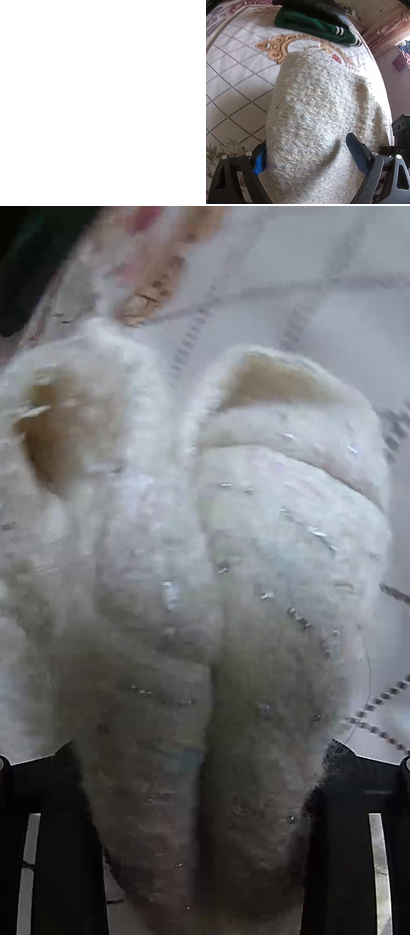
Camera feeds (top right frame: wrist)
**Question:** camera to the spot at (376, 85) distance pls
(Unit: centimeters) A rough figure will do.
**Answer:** Approximately 38 cm.

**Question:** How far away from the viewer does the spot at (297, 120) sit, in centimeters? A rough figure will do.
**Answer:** Its depth is about 8 cm.

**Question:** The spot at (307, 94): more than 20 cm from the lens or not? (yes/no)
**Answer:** No

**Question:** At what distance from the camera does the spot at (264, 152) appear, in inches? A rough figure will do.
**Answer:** About 3 in.

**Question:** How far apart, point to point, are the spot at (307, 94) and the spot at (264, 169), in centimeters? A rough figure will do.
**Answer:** Estimated: 9 cm.

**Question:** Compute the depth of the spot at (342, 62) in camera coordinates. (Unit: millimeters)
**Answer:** Somewhere near 314 mm.

